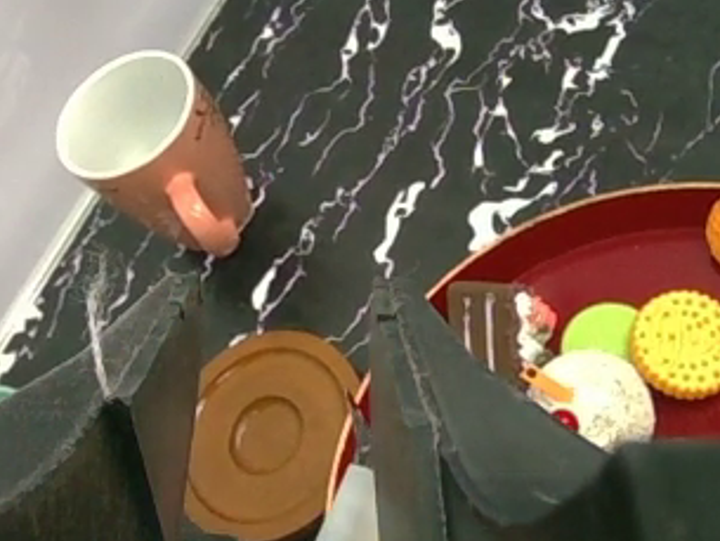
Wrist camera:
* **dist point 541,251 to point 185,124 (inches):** 7.4
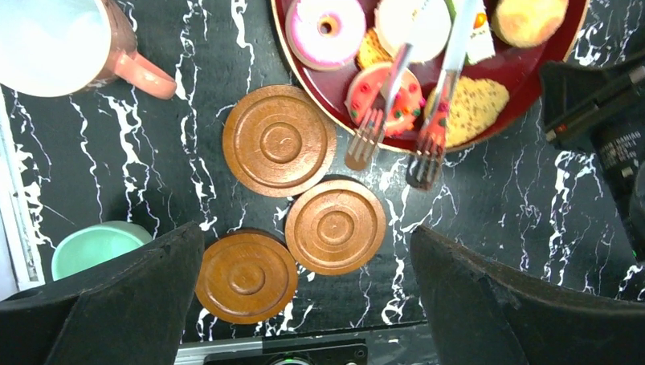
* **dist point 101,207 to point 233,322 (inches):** 7.2
